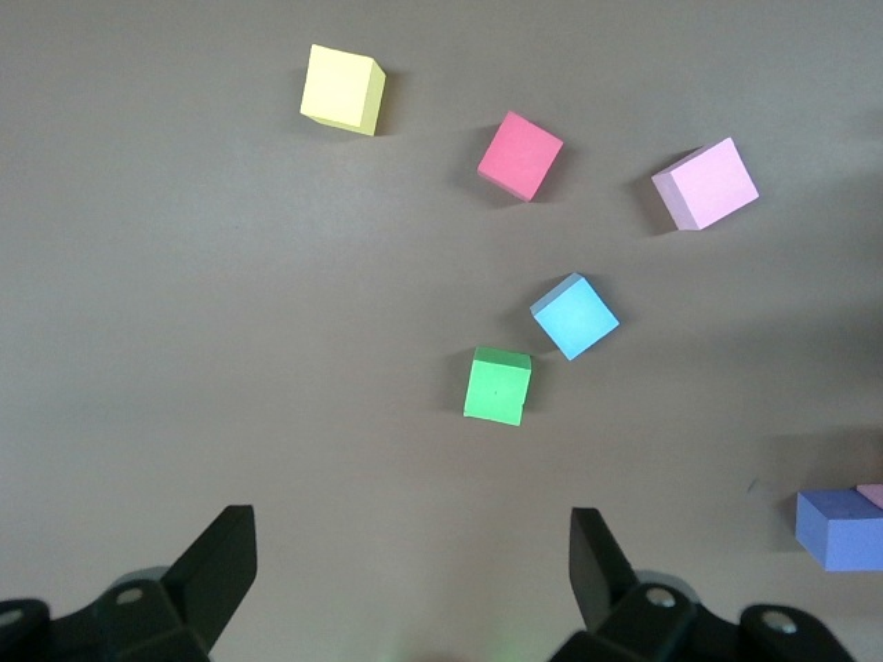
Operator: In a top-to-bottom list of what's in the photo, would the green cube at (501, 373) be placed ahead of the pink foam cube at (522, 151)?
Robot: No.
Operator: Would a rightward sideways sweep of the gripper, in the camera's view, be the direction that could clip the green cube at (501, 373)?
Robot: Yes.
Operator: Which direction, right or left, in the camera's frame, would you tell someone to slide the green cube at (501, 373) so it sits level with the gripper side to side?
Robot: Left.
